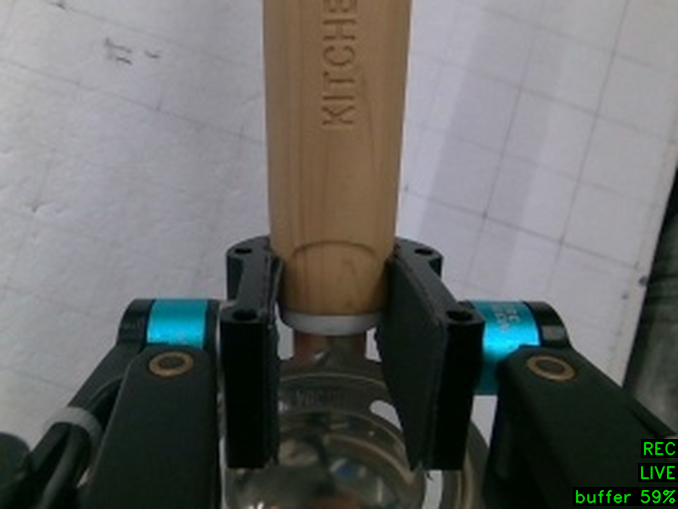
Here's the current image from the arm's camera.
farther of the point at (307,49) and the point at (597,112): The point at (597,112).
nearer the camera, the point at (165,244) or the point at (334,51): The point at (334,51).
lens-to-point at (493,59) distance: 0.157 metres.
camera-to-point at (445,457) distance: 0.076 metres.
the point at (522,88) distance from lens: 0.158 metres.
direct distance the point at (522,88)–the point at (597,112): 0.023 metres.
